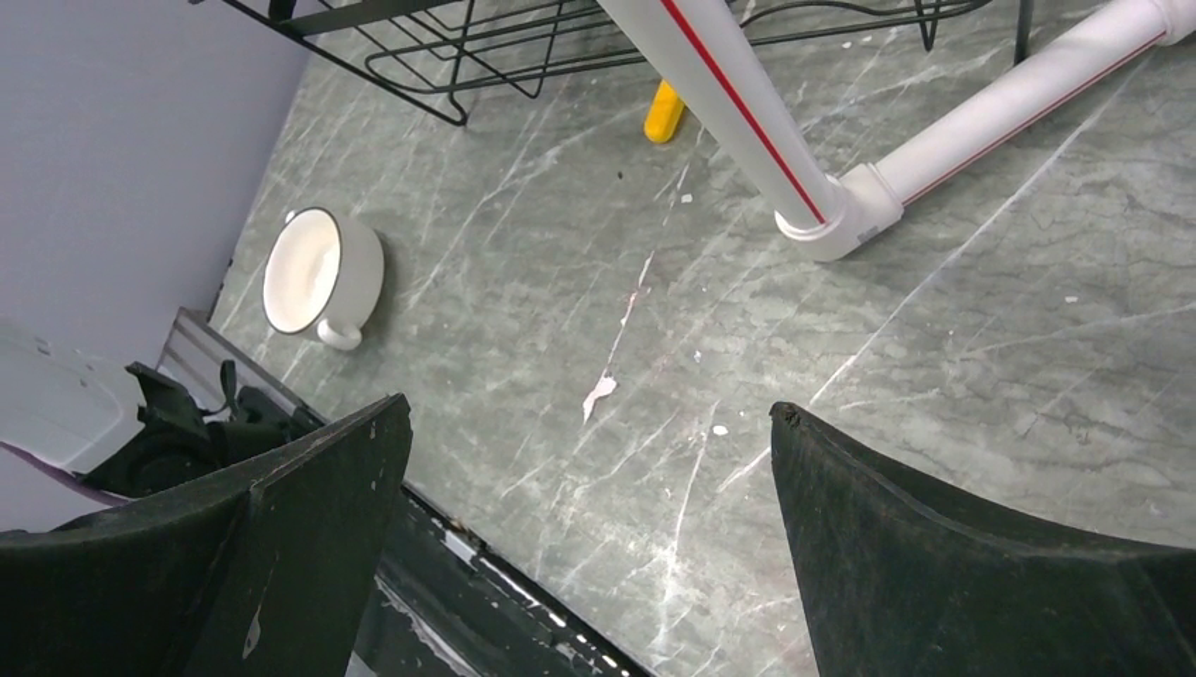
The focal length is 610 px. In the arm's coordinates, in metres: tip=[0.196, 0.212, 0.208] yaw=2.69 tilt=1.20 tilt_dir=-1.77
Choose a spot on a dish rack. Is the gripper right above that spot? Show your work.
Dish rack: at (525, 45)
Spot straight below the gripper: (809, 457)
Error right in the picture: about -0.192 m
Error up in the picture: about 0.324 m
Picture right, in the arm's axes = (cos(yaw), sin(yaw)) = (cos(2.69), sin(2.69)) = (-0.900, 0.436)
Picture up, in the arm's axes = (-sin(yaw), cos(yaw)) = (-0.436, -0.900)
Move = error right * picture right + error up * picture up = -0.192 * (-0.900, 0.436) + 0.324 * (-0.436, -0.900) = (0.032, -0.375) m
New position = tip + move = (0.196, 0.212) + (0.032, -0.375) = (0.228, -0.163) m
Length of the move = sqrt(0.032^2 + (-0.375)^2) = 0.376 m
Lined up (within 0.02 m)? 0.376 >= 0.02, so no
